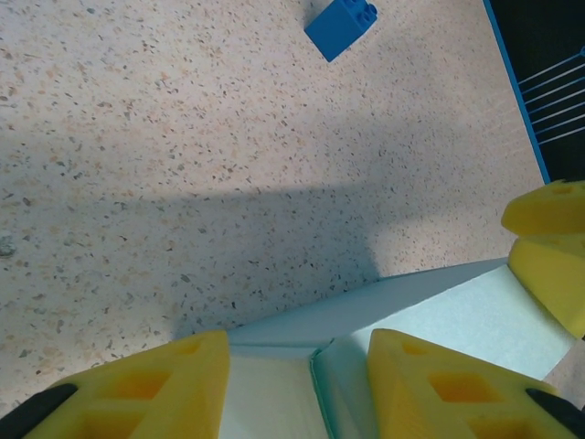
[request] please estimate depth for the small dark blue studded cube at (340, 26)
(in mm) Reply in plain English.
[reply] From where the picture was taken, the small dark blue studded cube at (340, 26) is about 262 millimetres away.
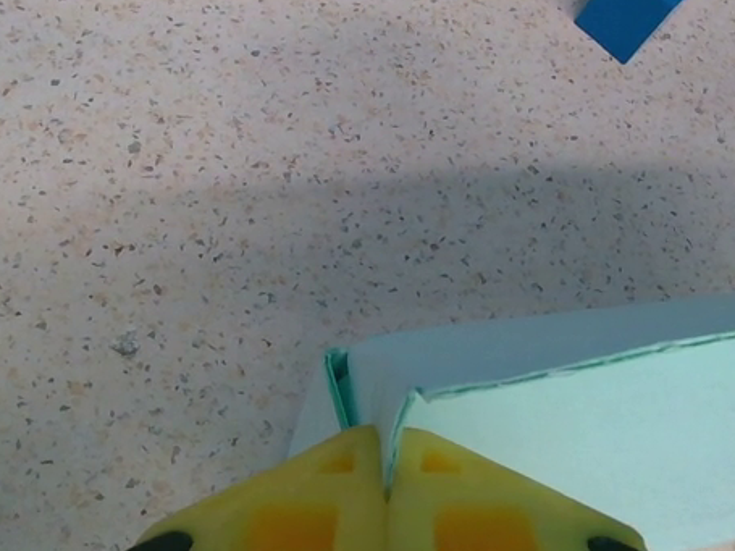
[request] please estimate depth for pixel (667, 458)
(in mm) Reply in plain English.
[reply] From where the picture was taken, pixel (667, 458) is about 127 millimetres away.
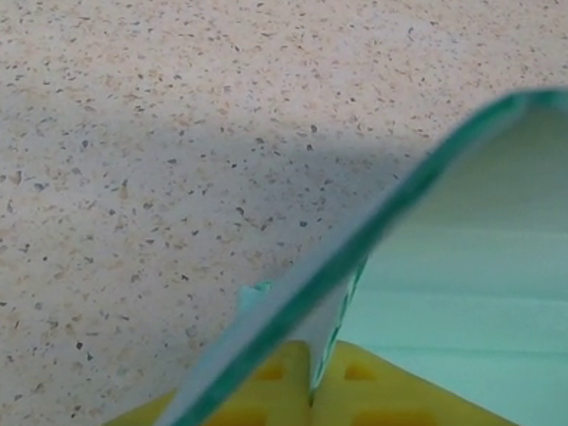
[request] please estimate depth for pixel (432, 398)
(in mm) Reply in plain English.
[reply] From where the picture was taken, pixel (432, 398) is about 73 millimetres away.
